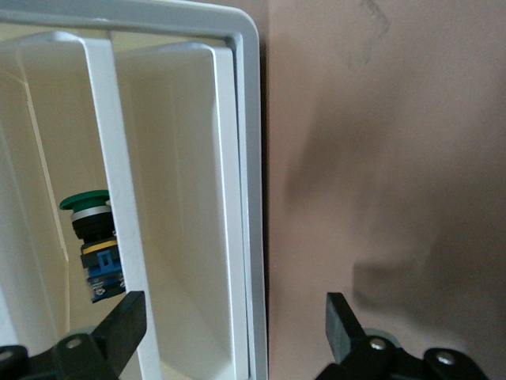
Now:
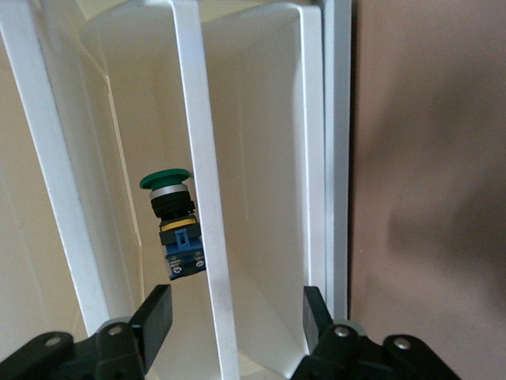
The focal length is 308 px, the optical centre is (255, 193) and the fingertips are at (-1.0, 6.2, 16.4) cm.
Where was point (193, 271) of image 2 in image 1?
[116, 292]
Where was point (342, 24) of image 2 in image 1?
[251, 70]
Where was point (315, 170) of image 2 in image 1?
[232, 201]
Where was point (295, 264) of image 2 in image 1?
[219, 279]
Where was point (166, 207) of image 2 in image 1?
[88, 229]
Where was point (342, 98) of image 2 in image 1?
[254, 133]
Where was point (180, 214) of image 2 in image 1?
[103, 236]
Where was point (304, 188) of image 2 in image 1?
[223, 217]
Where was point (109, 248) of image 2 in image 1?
[23, 275]
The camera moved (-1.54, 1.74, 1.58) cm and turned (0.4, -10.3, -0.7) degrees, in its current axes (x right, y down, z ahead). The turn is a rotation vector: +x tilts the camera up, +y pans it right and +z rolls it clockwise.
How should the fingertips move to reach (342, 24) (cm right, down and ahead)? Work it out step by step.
In image 1: (251, 70)
Lens distortion: small
Corrected for the turn = (251, 70) rotated by (-0.4, 10.3, 0.7) degrees = (308, 71)
Shift in y = 71 - 24 = 47 px
Pixels from centre = 71 - 193 = -122 px
Depth = (focal length * move down - pixels from centre * move ahead) / shift = (308 * 1.74 - (-122) * 1.58) / 47 = (535.92 - (-192.76)) / 47 = 728.68 / 47 = 15.5 cm
Right of the camera = (x - centre x) * depth / focal length = (342 - 255) * 15.5 / 308 = 4.4 cm
Down from the camera = (y - centre y) * depth / focal length = (24 - 193) * 15.5 / 308 = -8.5 cm
From the fingertips = (right, down, depth) - fingertips = (4.4, -8.5, 15.5) - (-1.0, 6.2, 16.4) = (5.4, -14.7, -0.9) cm
Between the fingers? no
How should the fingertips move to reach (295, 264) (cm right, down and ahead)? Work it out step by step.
In image 1: (219, 279)
Lens distortion: small
Corrected for the turn = (219, 279) rotated by (-0.4, 10.3, 0.7) degrees = (273, 281)
Shift in x = 273 - 295 = -22 px
Pixels from centre = 273 - 255 = 18 px
Depth = (focal length * move right - pixels from centre * move ahead) / shift = (308 * (-1.54) - 18 * 1.58) / (-22) = (-474.32 - 28.44) / (-22) = -502.76 / (-22) = 22.9 cm
Right of the camera = (x - centre x) * depth / focal length = (295 - 255) * 22.9 / 308 = 3.0 cm
Down from the camera = (y - centre y) * depth / focal length = (264 - 193) * 22.9 / 308 = 5.3 cm
From the fingertips = (right, down, depth) - fingertips = (3.0, 5.3, 22.9) - (-1.0, 6.2, 16.4) = (4.0, -0.9, 6.5) cm
Between the fingers? no
